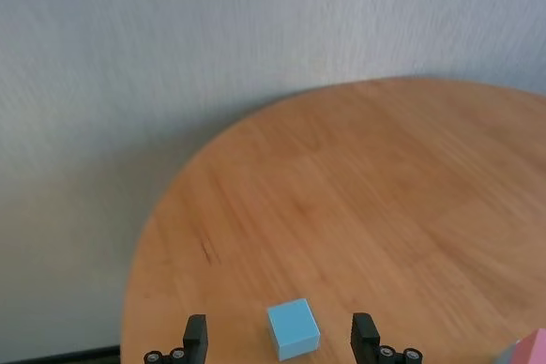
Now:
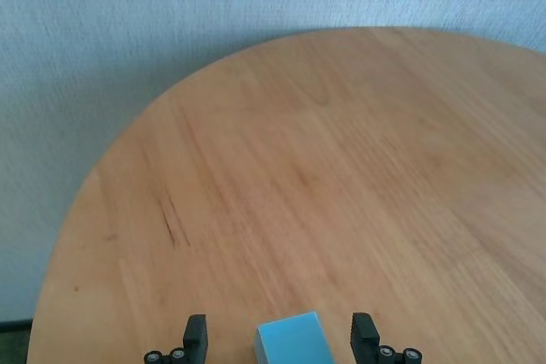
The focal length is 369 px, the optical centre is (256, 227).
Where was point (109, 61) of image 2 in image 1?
[153, 132]
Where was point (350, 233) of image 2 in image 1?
[336, 245]
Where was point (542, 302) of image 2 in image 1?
[484, 285]
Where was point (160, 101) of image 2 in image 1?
[194, 161]
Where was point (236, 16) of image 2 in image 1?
[246, 88]
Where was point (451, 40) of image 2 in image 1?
[421, 85]
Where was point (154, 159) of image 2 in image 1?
[192, 205]
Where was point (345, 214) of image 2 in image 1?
[333, 232]
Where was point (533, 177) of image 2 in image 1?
[484, 191]
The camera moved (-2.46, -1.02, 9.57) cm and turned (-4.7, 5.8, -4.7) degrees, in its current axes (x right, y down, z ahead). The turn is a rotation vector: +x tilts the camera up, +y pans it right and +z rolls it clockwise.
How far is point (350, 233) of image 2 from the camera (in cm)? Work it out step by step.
Match in image 1: (336, 245)
Lens distortion: small
Without the rotation = (336, 245) rotated by (4.7, -5.8, 4.7) degrees = (297, 220)
Disparity in x = 297 - 350 = -53 px
Pixels from centre = 297 - 256 = 41 px
Depth = (focal length · move right - pixels from centre · move ahead) / disparity = (369 · (-2.46) - 41 · 9.57) / (-53) = (-907.74 - 392.37) / (-53) = -1300.11 / (-53) = 24.5 cm
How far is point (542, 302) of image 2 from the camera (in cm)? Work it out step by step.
Match in image 1: (484, 285)
Lens distortion: small
Without the rotation = (484, 285) rotated by (4.7, -5.8, 4.7) degrees = (429, 268)
Disparity in x = 429 - 542 = -113 px
Pixels from centre = 429 - 256 = 173 px
Depth = (focal length · move right - pixels from centre · move ahead) / disparity = (369 · (-2.46) - 173 · 9.57) / (-113) = (-907.74 - 1655.61) / (-113) = -2563.35 / (-113) = 22.7 cm
